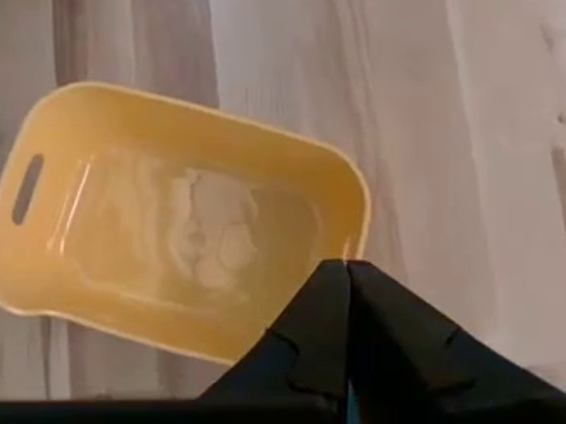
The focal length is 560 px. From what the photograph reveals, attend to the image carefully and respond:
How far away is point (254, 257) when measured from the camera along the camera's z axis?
11.40 inches

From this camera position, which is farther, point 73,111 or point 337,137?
point 337,137

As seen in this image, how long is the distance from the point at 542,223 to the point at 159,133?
0.206 m

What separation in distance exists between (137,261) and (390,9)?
19.6cm

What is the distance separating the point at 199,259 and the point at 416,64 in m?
0.159

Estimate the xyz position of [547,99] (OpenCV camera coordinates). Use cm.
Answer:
(14.8, -6.3, 30.5)

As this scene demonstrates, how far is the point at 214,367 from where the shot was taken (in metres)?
0.287

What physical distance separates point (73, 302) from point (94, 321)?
2.0 centimetres

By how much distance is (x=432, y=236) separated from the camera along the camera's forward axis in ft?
0.970

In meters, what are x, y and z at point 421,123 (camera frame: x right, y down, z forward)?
(0.076, -0.049, 0.303)

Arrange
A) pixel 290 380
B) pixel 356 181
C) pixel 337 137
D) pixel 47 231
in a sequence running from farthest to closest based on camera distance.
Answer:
pixel 337 137 → pixel 47 231 → pixel 356 181 → pixel 290 380

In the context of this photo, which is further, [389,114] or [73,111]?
[389,114]

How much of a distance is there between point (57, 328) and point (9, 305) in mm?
60

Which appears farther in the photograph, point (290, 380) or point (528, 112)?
point (528, 112)

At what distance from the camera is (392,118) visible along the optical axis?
0.303m

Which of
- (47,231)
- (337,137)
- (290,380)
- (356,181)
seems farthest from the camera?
(337,137)

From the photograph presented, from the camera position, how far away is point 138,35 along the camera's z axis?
308 millimetres

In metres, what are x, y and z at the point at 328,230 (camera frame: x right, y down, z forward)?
(0.023, 0.009, 0.283)

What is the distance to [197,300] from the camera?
28.7 cm

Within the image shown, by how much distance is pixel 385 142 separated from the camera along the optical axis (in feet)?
0.990

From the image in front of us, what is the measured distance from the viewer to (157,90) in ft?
0.998

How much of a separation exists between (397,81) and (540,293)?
0.448ft

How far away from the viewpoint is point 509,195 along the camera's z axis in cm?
29.9
